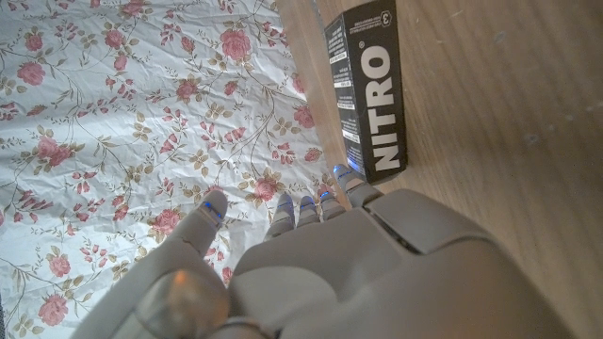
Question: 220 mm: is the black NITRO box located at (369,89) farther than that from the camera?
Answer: nope

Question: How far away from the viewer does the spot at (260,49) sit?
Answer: 578 mm

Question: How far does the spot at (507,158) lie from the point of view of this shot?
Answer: 108 mm

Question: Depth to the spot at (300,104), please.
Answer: 564 mm

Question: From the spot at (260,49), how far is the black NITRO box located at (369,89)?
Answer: 509 mm

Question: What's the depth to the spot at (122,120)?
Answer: 540 mm

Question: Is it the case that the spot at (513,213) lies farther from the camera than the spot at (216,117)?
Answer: nope

